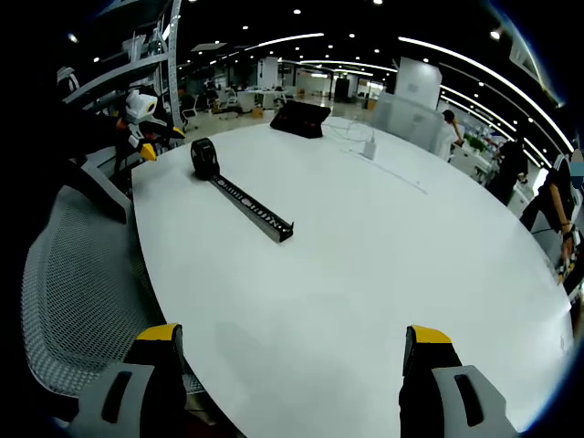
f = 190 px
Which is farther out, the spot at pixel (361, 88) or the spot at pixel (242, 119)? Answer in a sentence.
The spot at pixel (361, 88) is more distant.

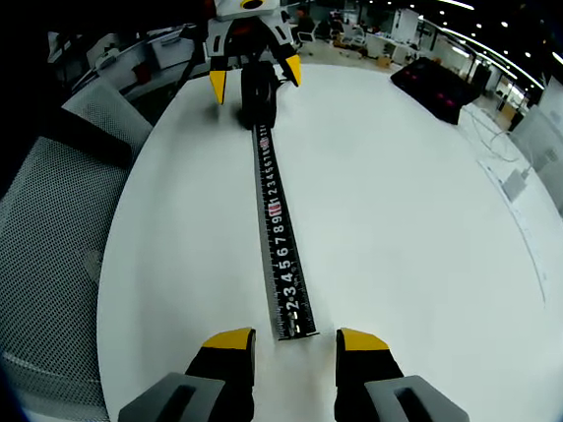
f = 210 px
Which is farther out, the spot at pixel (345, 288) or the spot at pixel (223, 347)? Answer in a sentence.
The spot at pixel (345, 288) is more distant.

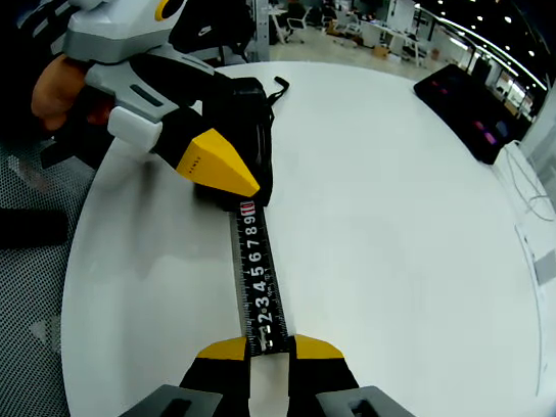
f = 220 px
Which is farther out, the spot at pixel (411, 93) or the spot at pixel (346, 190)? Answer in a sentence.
The spot at pixel (411, 93) is more distant.

